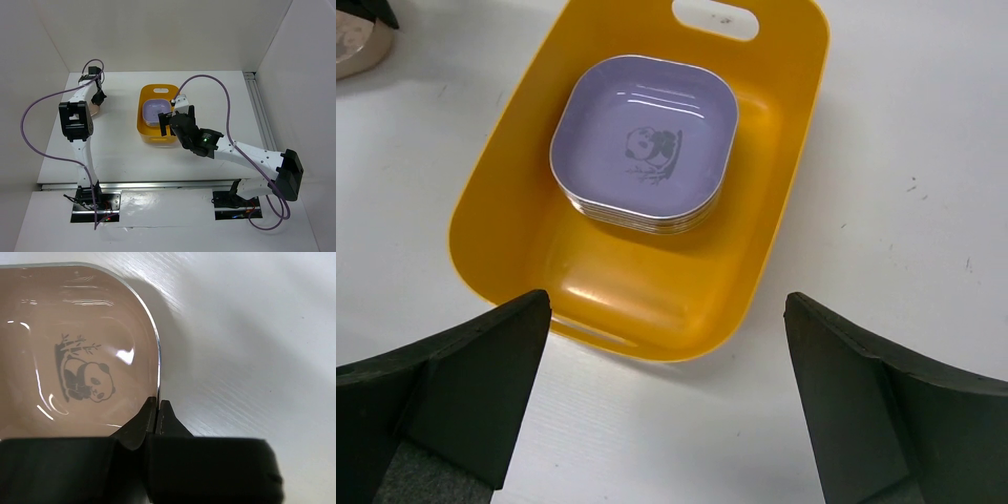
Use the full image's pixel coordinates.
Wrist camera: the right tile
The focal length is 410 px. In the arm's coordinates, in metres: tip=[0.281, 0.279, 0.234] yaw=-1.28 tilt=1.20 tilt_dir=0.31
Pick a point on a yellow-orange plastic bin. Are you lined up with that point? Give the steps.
Yellow-orange plastic bin: pixel (777, 210)
Going straight down, the gripper lands at: (687, 350)
Gap right in the picture ~ 0.063 m
Gap up in the picture ~ 0.085 m
Picture right, in the arm's axes = (cos(yaw), sin(yaw)) = (cos(-1.28), sin(-1.28)) = (0.287, -0.958)
Picture up, in the arm's axes = (-sin(yaw), cos(yaw)) = (0.958, 0.287)
Move = gap right * picture right + gap up * picture up = 0.063 * (0.287, -0.958) + 0.085 * (0.958, 0.287) = (0.100, -0.036) m
Goal = tip + move = (0.281, 0.279) + (0.100, -0.036) = (0.381, 0.243) m
Distance to move = sqrt(0.100**2 + (-0.036)**2) = 0.106 m
Lined up (within 0.02 m)? 0.106 >= 0.02, so no
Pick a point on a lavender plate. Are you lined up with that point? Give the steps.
Lavender plate: pixel (646, 142)
Going straight down, the gripper lands at: (687, 350)
Gap right in the picture ~ -0.038 m
Gap up in the picture ~ 0.180 m
Picture right, in the arm's axes = (cos(yaw), sin(yaw)) = (cos(-1.28), sin(-1.28)) = (0.287, -0.958)
Picture up, in the arm's axes = (-sin(yaw), cos(yaw)) = (0.958, 0.287)
Move = gap right * picture right + gap up * picture up = -0.038 * (0.287, -0.958) + 0.180 * (0.958, 0.287) = (0.162, 0.088) m
Goal = tip + move = (0.281, 0.279) + (0.162, 0.088) = (0.443, 0.367) m
Distance to move = sqrt(0.162**2 + 0.088**2) = 0.184 m
Lined up (within 0.02 m)? 0.184 >= 0.02, so no
